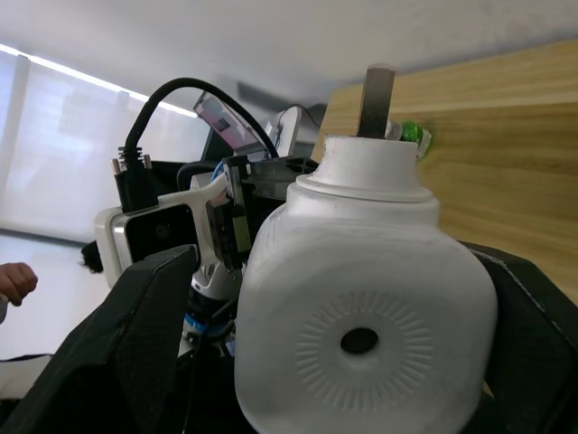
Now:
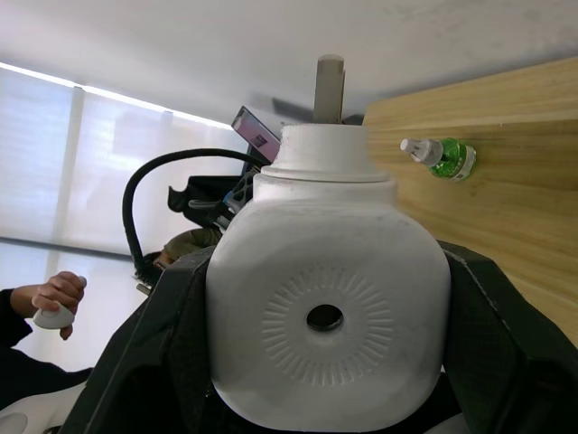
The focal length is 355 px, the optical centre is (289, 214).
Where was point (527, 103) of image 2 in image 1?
[478, 91]
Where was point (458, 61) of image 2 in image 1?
[418, 51]
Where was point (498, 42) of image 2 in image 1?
[454, 35]
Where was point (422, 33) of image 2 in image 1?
[387, 21]
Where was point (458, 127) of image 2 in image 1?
[416, 112]
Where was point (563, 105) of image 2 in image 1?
[507, 93]
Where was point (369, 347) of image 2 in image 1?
moved
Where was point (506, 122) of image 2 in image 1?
[458, 108]
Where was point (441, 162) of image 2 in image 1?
hidden
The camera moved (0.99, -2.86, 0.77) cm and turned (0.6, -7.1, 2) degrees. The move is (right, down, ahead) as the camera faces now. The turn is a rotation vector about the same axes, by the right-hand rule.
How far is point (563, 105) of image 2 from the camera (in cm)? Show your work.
Same point in image 1: (507, 93)
Lens distortion: small
Without the rotation = (507, 93) rotated by (-0.6, 7.1, -2) degrees = (567, 77)
Disparity in y = 77 − 105 = -28 px
Pixels from centre = 77 − 214 = -137 px
Depth = (focal length × move down − pixels from centre × move ahead) ÷ disparity = (355 × (-2.86) − (-137) × 0.77) ÷ (-28) = (-1015.3 − (-105.49)) ÷ (-28) = -909.81 ÷ (-28) = 32.5 cm
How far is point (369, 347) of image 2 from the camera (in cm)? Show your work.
Same point in image 1: it moved, so can't triangulate
Depth ≈ 7.9 cm
